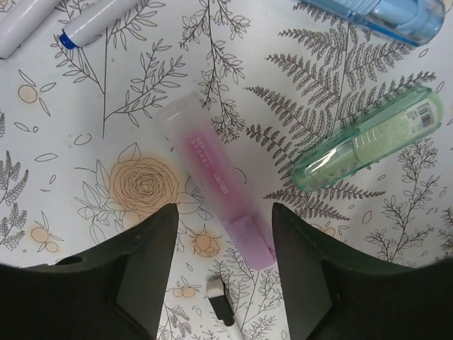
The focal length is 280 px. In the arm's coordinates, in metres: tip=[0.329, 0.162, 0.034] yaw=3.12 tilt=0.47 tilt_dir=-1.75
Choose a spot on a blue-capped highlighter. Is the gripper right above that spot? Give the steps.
Blue-capped highlighter: pixel (411, 21)
Spot straight below the gripper: (223, 201)
Error right in the picture ≈ 0.087 m
Error up in the picture ≈ 0.091 m
Picture right, in the arm's axes = (cos(yaw), sin(yaw)) = (cos(3.12), sin(3.12)) = (-1.000, 0.022)
Picture up, in the arm's axes = (-sin(yaw), cos(yaw)) = (-0.022, -1.000)
Move = error right × picture right + error up × picture up = 0.087 × (-1.000, 0.022) + 0.091 × (-0.022, -1.000) = (-0.089, -0.089) m
New position = tip + move = (0.329, 0.162) + (-0.089, -0.089) = (0.240, 0.073) m
Distance to move = √((-0.089)² + (-0.089)²) = 0.126 m
Lined up (within 0.02 m)? 0.126 ≥ 0.02, so no
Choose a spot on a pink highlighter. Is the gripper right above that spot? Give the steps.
Pink highlighter: pixel (186, 124)
Spot straight below the gripper: (223, 201)
Error right in the picture ≈ -0.019 m
Error up in the picture ≈ 0.043 m
Picture right, in the arm's axes = (cos(yaw), sin(yaw)) = (cos(3.12), sin(3.12)) = (-1.000, 0.022)
Picture up, in the arm's axes = (-sin(yaw), cos(yaw)) = (-0.022, -1.000)
Move = error right × picture right + error up × picture up = -0.019 × (-1.000, 0.022) + 0.043 × (-0.022, -1.000) = (0.018, -0.043) m
New position = tip + move = (0.329, 0.162) + (0.018, -0.043) = (0.347, 0.119) m
Distance to move = √(0.018² + (-0.043)²) = 0.047 m
Lined up (within 0.02 m)? 0.047 ≥ 0.02, so no
